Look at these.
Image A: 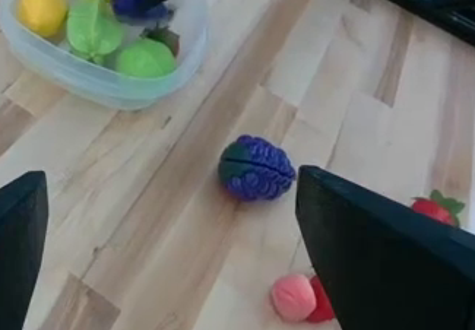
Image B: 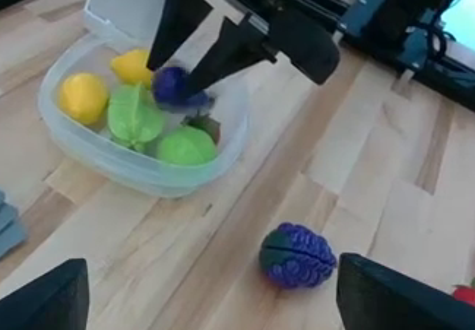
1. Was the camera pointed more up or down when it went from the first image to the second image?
up
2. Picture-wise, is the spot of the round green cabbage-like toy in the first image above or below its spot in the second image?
above
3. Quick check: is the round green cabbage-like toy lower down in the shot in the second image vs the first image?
yes
